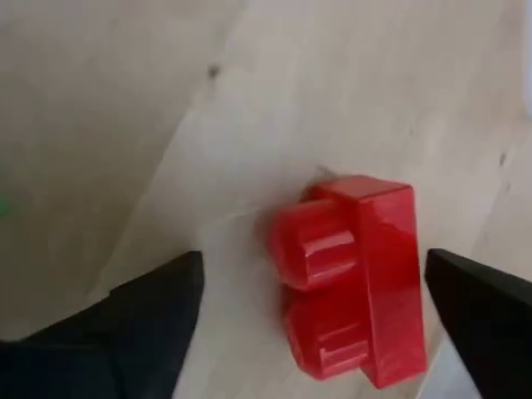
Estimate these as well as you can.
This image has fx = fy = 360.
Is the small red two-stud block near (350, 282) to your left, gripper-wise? No.
